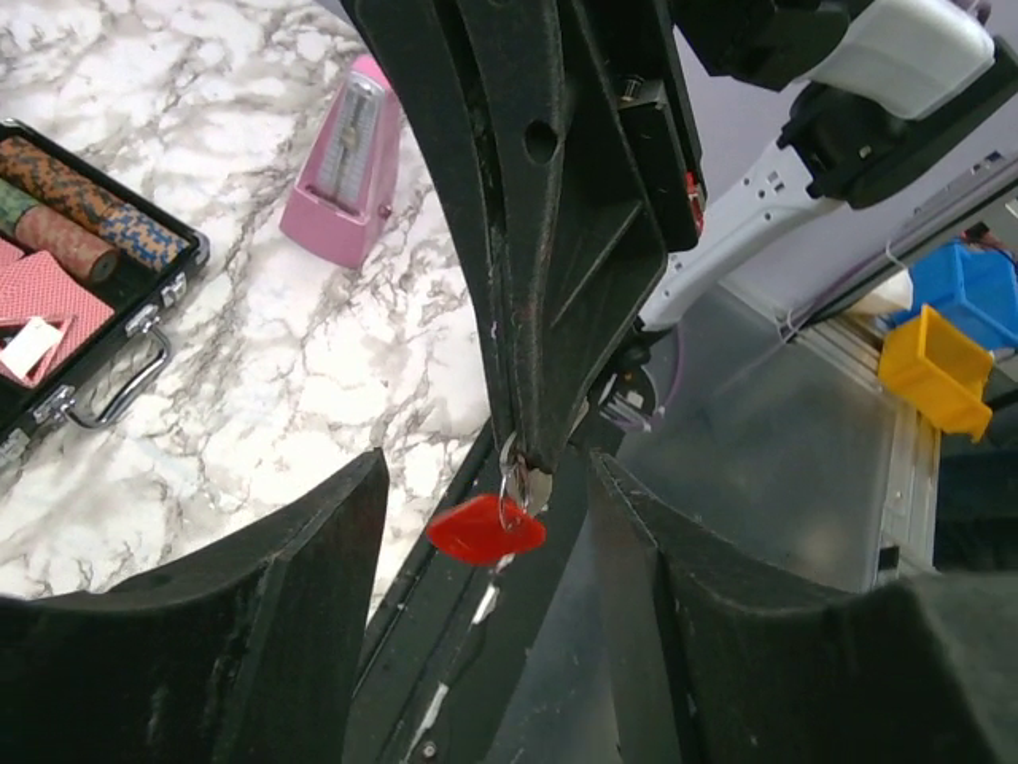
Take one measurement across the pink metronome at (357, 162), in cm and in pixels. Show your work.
Physical size ≈ 8.9 cm
Endpoints: (315, 143), (395, 179)
Size in pixels = √((395 - 315)² + (179 - 143)²) = 88 px
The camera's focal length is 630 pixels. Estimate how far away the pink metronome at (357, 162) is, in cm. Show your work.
Depth = focal length · physical size / size in pixels = 630 · 8.9 / 88 = 63.7 cm
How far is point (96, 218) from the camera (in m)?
0.543
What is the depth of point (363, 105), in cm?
53.4
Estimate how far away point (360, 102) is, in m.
0.533
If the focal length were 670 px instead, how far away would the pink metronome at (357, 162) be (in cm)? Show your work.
Depth = focal length · physical size / size in pixels = 670 · 8.9 / 88 = 67.8 cm
